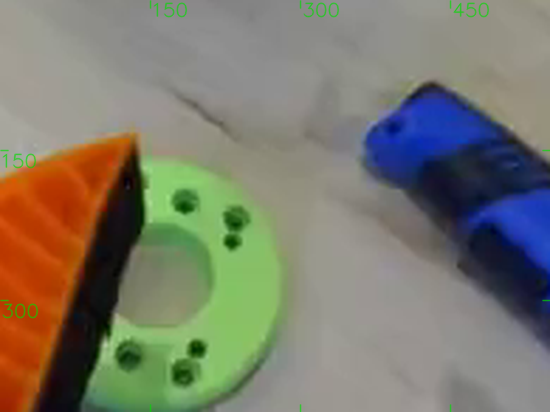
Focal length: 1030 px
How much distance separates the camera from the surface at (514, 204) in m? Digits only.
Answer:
0.378
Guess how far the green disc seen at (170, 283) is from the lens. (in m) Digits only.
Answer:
0.376
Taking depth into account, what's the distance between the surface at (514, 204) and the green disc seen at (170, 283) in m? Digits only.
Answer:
0.128
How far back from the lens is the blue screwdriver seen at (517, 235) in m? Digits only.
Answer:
0.377
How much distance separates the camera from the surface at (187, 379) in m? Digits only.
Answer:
0.358
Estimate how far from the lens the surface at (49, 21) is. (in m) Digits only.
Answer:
0.410
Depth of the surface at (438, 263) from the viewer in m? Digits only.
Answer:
0.404
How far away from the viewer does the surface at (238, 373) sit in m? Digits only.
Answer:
0.353
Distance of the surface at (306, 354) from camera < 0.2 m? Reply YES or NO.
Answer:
NO.
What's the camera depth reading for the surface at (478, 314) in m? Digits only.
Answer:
0.399
